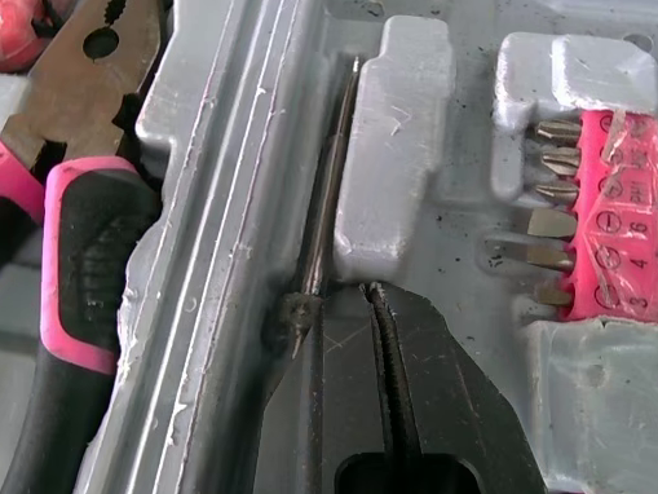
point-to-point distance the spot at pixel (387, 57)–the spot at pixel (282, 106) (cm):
2.8
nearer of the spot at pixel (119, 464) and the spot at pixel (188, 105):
spot at pixel (119, 464)
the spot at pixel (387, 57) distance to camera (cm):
11.5
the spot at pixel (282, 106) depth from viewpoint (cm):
10.6
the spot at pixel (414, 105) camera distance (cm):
11.1
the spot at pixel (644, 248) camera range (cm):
9.7
